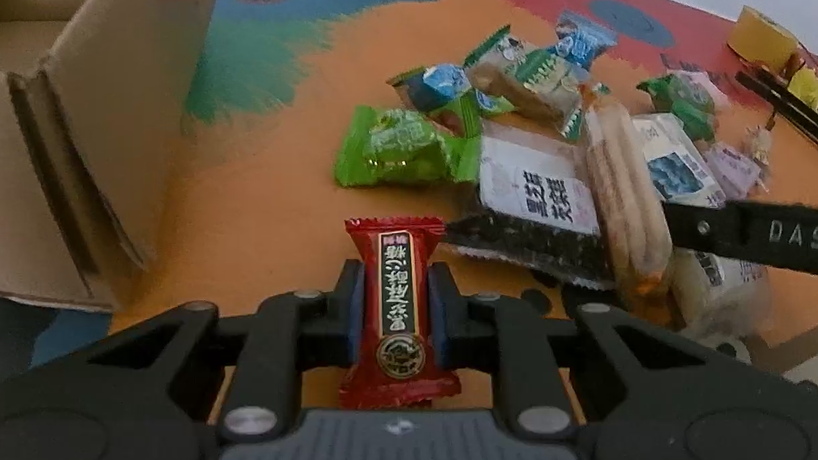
> If the gripper traveled in a straight line from the camera to each object, which trip would be longer, the green packet located at (389, 146) or the red candy bar?
the green packet
> Adding atmospheric haze in post, where far objects fade toward gray, which of the red candy bar or the green packet located at (389, 146) would keep more of its original color?
the red candy bar
